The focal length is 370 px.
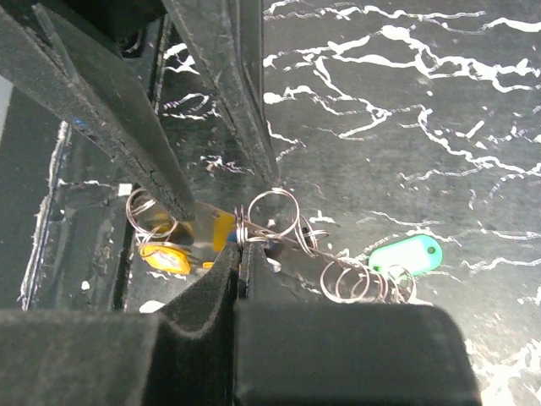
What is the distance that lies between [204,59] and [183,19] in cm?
1.1

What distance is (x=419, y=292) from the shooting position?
23.6 centimetres

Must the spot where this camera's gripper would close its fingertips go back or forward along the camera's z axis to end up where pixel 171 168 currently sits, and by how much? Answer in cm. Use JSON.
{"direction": "back", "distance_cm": 2.1}

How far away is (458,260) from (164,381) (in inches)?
9.58

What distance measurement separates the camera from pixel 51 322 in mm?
32

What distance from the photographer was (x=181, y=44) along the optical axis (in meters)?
0.30

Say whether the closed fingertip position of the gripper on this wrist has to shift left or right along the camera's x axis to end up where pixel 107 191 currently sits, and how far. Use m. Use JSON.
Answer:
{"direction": "left", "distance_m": 0.112}

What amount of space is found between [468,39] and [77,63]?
0.949 ft

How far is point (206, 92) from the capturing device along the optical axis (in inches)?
11.31

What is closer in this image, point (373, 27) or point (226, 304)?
point (226, 304)

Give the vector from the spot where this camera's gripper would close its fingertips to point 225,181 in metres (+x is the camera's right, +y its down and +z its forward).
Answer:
(-0.022, -0.035, 0.118)

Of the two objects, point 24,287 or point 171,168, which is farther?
point 24,287

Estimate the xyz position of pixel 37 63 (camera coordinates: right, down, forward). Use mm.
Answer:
(-59, -35, 91)

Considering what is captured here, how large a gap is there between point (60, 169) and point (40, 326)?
0.29 m

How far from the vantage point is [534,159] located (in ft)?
0.83

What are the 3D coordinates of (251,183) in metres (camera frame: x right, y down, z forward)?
(-0.014, -0.014, 0.265)

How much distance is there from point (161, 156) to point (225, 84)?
3.8 cm

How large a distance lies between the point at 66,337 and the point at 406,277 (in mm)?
236

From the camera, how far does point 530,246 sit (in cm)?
23.9

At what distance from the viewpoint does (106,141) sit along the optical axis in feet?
0.35

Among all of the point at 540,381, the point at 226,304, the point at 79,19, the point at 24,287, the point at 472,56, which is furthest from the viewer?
the point at 472,56

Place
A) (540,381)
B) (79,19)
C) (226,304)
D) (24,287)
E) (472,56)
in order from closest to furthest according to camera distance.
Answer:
(226,304)
(79,19)
(540,381)
(24,287)
(472,56)

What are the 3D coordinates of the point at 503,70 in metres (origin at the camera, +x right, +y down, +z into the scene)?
(0.172, -0.097, 0.273)

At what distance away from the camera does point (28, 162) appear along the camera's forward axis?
11.13 inches

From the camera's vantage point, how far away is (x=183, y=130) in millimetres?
280

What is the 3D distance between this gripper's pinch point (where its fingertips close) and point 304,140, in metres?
0.14

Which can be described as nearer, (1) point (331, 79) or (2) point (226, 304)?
(2) point (226, 304)
